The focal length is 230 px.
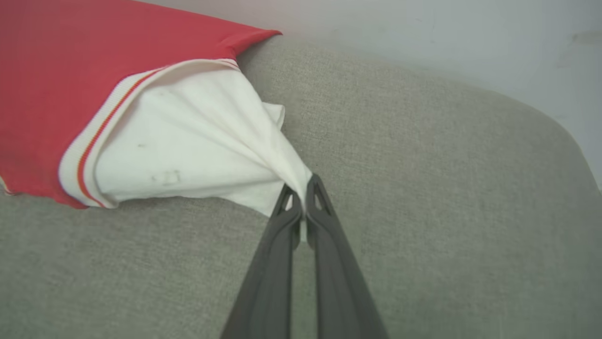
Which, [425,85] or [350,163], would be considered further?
[425,85]

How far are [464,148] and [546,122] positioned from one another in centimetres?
14.7

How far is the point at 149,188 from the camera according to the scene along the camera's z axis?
4.61 inches

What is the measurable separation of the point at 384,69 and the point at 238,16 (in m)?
0.30

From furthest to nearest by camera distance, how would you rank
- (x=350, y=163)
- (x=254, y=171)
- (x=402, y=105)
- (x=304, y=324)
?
(x=402, y=105) → (x=350, y=163) → (x=304, y=324) → (x=254, y=171)

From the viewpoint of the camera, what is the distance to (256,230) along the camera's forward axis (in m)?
0.15

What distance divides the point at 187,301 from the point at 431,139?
0.22m

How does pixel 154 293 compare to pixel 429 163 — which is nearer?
pixel 154 293

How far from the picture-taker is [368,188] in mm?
171

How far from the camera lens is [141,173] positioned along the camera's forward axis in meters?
0.11

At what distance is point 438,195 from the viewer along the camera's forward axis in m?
0.18

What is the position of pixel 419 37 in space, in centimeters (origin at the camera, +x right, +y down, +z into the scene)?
(19.1, -20.7, 36.1)

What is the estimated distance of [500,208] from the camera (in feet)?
0.59

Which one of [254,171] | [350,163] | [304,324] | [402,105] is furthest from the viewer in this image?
[402,105]

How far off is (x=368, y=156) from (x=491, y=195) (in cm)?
11.0

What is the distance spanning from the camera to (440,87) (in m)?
0.24

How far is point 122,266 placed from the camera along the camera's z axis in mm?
129

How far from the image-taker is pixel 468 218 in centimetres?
17.3

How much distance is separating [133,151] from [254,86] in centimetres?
11.4

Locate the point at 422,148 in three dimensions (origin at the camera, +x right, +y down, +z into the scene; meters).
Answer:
(0.105, -0.016, 0.195)

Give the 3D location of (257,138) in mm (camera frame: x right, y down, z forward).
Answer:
(-20, -13, 108)

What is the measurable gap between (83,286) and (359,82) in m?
0.26

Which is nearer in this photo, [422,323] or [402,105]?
[422,323]
